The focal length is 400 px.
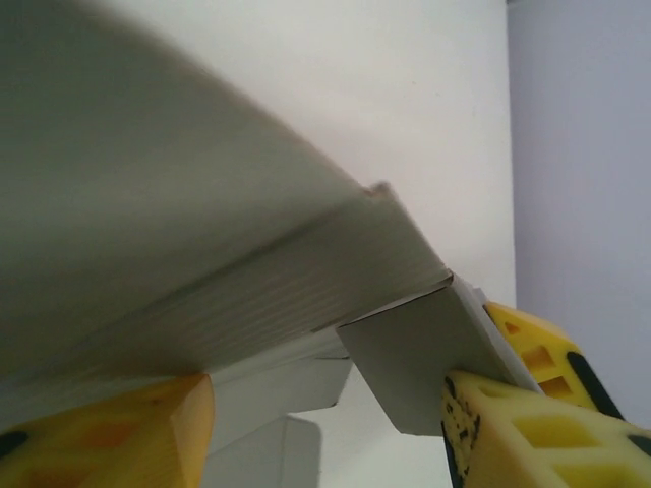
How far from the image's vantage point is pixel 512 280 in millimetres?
629

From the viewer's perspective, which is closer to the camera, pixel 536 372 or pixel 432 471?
pixel 536 372

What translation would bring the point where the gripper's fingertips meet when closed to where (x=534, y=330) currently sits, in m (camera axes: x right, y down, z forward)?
(0.088, 0.002, 0.075)

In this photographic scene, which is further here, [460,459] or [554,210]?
[554,210]

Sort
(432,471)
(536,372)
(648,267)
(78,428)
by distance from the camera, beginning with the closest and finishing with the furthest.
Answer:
(78,428), (536,372), (432,471), (648,267)

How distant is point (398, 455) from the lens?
0.349 meters

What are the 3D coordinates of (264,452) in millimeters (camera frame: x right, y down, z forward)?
(-33, 119, 227)

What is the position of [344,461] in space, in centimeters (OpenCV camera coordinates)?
(1.6, 15.9, 29.0)

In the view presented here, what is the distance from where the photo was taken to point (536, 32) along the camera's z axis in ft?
2.084

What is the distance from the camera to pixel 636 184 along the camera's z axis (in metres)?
0.558

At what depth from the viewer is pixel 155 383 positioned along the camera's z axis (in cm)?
8.4

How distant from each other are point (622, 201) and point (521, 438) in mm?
653

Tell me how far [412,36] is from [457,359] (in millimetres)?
364

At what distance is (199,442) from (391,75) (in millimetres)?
335

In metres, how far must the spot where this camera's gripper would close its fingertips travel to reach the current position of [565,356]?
0.117

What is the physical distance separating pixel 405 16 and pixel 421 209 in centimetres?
18.1

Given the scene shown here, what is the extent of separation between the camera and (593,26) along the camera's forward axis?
58.7cm

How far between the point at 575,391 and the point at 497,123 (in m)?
0.514

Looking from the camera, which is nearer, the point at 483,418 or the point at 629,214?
the point at 483,418

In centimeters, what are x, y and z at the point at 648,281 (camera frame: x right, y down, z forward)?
(45.7, 5.2, 55.3)

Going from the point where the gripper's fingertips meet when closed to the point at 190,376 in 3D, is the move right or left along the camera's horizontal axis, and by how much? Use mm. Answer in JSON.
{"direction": "left", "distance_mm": 31}

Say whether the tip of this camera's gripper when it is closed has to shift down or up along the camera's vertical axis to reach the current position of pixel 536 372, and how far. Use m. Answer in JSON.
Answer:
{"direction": "down", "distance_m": 0.021}

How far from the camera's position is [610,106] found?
574mm

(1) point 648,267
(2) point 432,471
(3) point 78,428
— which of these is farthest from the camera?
(1) point 648,267

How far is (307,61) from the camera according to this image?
264 millimetres

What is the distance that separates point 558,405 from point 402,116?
326 mm

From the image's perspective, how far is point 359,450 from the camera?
30.5 cm
